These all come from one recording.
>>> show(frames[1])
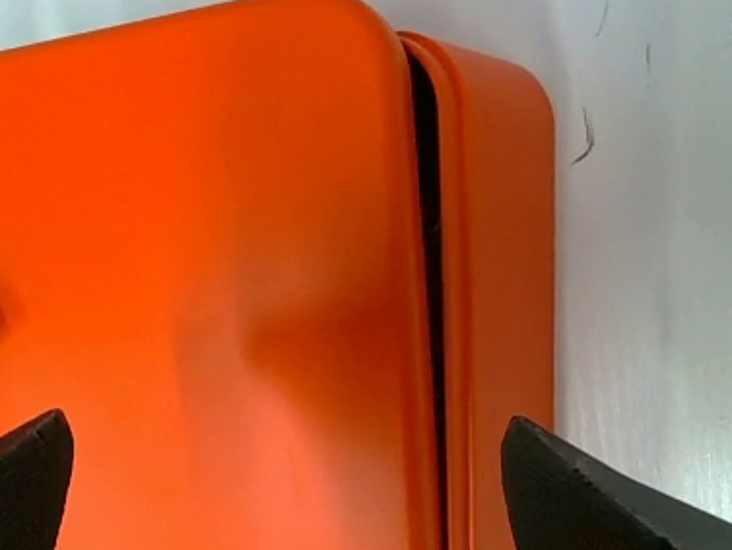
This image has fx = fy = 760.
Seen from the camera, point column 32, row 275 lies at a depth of 7.8 in.
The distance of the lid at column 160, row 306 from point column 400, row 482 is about 2.9 in.
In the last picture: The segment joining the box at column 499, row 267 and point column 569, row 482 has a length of 3.5 in.
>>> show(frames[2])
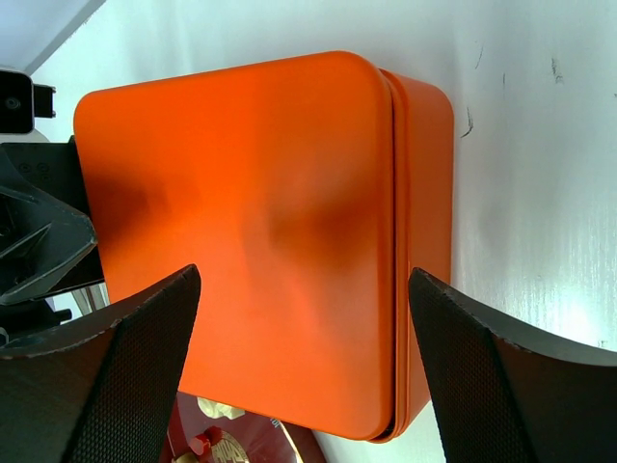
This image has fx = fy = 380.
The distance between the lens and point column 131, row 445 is 3.7 in.
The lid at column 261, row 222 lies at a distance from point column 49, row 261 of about 4.7 in.
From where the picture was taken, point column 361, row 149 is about 5.5 in away.
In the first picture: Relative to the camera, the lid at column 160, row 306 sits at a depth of 7.3 in.
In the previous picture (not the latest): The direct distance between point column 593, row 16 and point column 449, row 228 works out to 3.1 in.
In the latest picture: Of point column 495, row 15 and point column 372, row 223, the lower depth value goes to point column 372, row 223.
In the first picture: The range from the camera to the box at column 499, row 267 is 7.7 in.
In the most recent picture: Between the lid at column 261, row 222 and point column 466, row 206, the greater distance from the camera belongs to point column 466, row 206.
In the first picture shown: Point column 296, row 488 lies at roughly 7.1 in from the camera.
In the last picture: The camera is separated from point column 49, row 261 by 7.8 in.
